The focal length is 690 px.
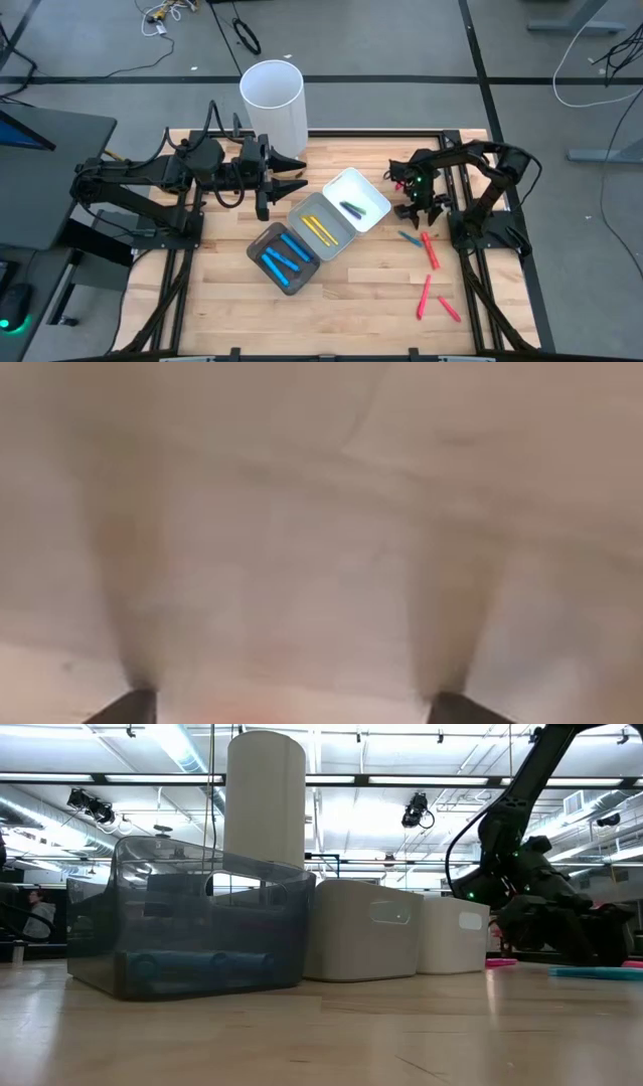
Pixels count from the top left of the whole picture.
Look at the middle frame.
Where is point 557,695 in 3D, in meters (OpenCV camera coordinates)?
(0.035, 0.023, 0.106)

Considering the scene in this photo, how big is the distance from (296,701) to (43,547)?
4.6cm

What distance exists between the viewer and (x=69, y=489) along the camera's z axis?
68 mm

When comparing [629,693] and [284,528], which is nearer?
[284,528]

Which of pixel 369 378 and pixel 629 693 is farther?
pixel 629 693

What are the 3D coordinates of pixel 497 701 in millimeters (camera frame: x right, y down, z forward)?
(27, 25, 108)

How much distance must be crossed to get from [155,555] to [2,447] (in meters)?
0.021

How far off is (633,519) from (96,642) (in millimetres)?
66

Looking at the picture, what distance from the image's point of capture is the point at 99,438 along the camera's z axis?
0.208ft

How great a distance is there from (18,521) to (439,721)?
0.065 metres

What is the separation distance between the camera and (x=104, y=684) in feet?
0.328

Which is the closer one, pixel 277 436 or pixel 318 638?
pixel 277 436

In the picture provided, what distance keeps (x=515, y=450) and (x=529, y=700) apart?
0.175ft

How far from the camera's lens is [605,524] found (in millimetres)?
77

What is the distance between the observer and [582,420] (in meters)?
0.066

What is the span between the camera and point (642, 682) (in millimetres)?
104

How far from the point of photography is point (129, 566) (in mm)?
78

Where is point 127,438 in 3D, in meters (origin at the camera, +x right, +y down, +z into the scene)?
(-0.018, -0.010, 0.064)

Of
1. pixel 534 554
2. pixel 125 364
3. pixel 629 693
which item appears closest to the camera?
pixel 125 364

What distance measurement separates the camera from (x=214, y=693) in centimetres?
10.1

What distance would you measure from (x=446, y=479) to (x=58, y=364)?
3.8 cm

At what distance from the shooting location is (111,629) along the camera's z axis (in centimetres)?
8.8

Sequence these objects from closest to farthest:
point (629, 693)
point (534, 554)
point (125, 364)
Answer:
point (125, 364), point (534, 554), point (629, 693)
